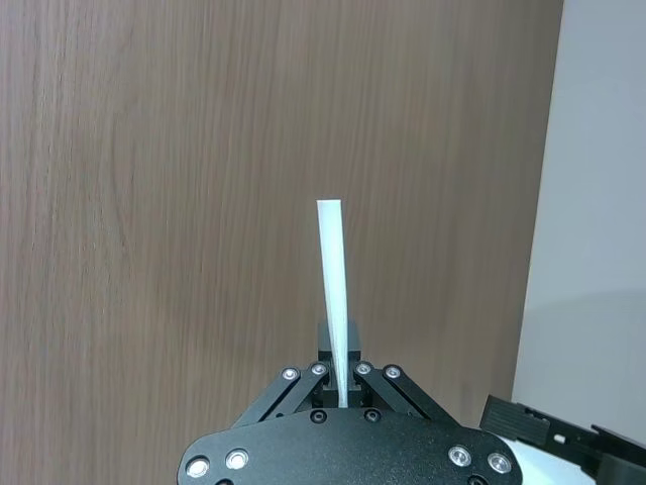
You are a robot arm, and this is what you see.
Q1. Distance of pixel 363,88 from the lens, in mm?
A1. 345 millimeters

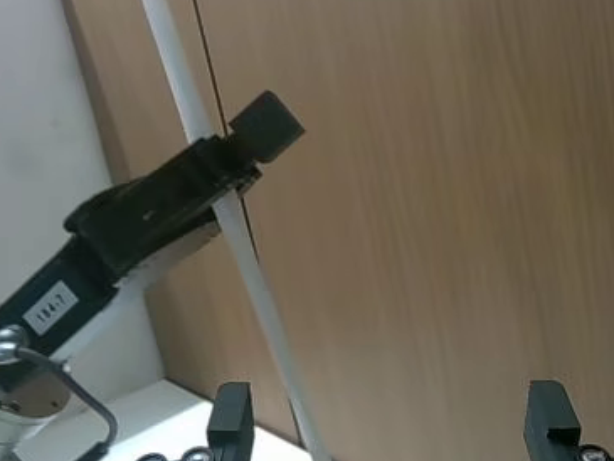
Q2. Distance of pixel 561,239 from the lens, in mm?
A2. 343 millimeters

